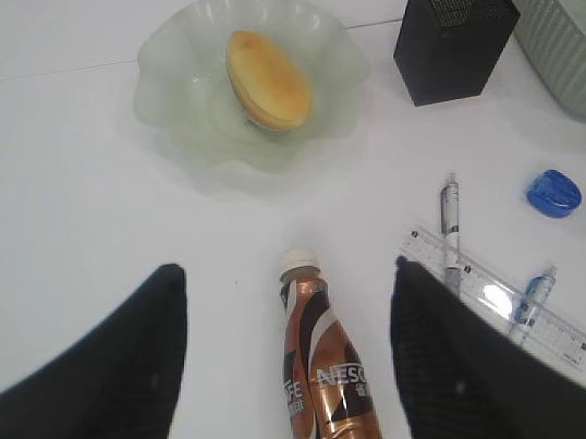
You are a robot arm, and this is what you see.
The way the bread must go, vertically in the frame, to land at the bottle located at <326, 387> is down.
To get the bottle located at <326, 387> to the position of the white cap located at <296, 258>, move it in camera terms 2 centimetres to the left, 7 centimetres up and 7 centimetres forward.
